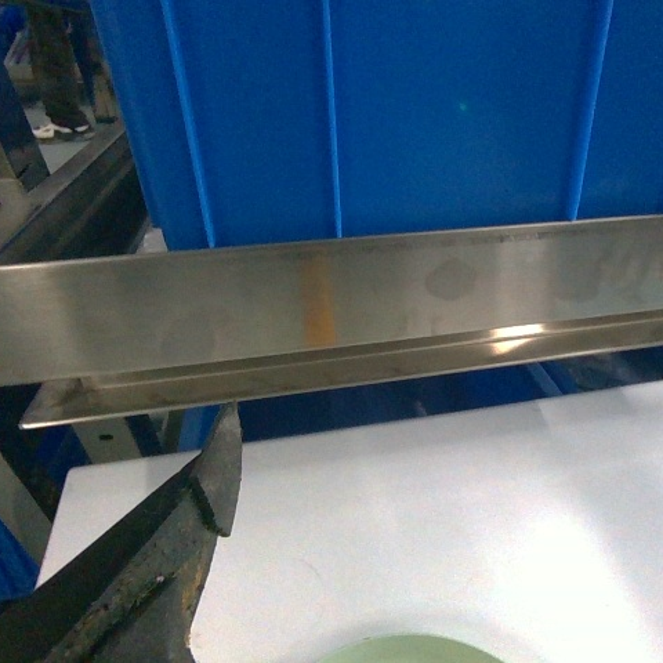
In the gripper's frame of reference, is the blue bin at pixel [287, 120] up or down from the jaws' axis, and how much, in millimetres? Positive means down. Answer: -26
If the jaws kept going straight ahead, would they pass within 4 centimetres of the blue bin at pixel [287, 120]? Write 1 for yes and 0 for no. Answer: 0
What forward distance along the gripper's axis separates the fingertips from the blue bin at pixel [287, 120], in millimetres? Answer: 208
